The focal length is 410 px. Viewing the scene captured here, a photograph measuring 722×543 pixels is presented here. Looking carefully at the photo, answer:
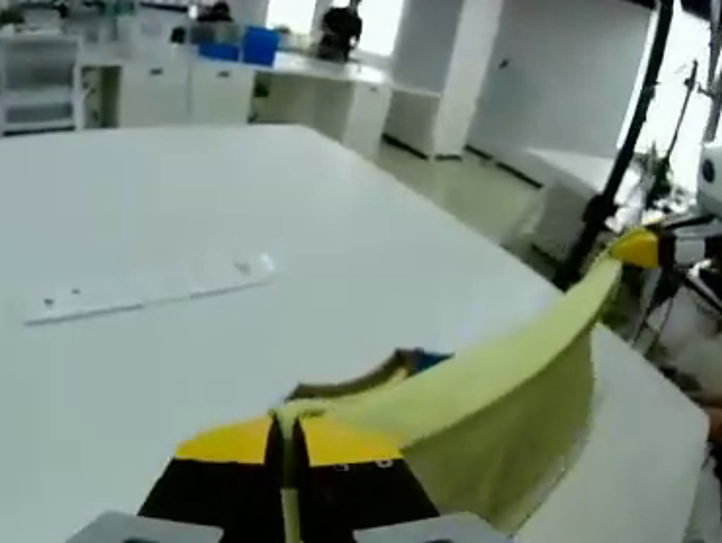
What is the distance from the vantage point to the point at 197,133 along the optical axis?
33.28 inches

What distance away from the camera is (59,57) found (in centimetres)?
139.4

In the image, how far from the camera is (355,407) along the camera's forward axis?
0.488 feet

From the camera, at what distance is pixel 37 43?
129.3 centimetres

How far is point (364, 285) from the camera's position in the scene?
0.513 metres

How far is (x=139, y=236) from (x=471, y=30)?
411.8 cm

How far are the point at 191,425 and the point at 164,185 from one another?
1.444ft

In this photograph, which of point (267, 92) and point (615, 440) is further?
point (267, 92)

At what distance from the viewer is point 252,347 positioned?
14.64 inches

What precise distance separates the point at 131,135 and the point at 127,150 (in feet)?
0.350

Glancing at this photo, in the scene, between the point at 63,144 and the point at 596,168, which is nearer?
the point at 63,144

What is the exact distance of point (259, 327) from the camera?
0.397 m

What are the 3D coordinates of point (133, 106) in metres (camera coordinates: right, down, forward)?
(-1.171, -0.874, 1.805)

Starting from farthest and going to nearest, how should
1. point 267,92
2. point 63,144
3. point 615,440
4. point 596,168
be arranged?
point 267,92, point 596,168, point 63,144, point 615,440

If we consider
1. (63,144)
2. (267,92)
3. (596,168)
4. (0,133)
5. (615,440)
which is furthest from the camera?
(267,92)

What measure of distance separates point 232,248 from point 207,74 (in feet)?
6.376

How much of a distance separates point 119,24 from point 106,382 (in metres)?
2.261

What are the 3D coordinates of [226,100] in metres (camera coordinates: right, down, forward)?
(-0.746, -0.986, 2.135)

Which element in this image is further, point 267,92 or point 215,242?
point 267,92

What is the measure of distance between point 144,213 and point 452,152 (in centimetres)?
422.7

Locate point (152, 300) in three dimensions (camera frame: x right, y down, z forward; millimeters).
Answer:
(-208, 32, 379)

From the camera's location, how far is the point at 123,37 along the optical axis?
5.482ft

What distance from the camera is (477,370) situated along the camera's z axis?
0.611 ft
